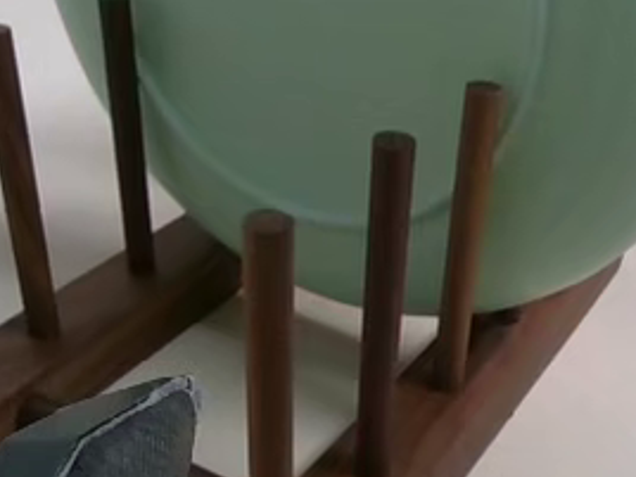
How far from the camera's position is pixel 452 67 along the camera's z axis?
20.0 cm

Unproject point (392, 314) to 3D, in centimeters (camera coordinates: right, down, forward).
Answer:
(1.5, 1.5, 18.4)

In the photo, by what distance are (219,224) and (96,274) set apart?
42mm

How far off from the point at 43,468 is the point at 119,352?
18.6 centimetres

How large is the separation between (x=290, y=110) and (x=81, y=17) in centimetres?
6.5

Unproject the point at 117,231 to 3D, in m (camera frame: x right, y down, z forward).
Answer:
(-0.067, -0.002, 0.330)

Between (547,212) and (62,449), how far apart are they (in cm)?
15.1

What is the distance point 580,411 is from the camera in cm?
25.2

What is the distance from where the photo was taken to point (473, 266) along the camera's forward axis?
0.211 meters

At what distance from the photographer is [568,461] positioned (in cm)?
23.4

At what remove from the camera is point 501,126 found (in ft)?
0.651

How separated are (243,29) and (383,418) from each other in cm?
9.7

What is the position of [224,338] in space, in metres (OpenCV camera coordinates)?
(-0.027, 0.030, 0.277)

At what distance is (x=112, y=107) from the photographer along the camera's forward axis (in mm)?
249

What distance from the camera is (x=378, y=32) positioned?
207 millimetres

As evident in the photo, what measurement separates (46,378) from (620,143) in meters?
0.147

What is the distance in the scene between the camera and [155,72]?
0.247 m

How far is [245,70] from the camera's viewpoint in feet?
0.758
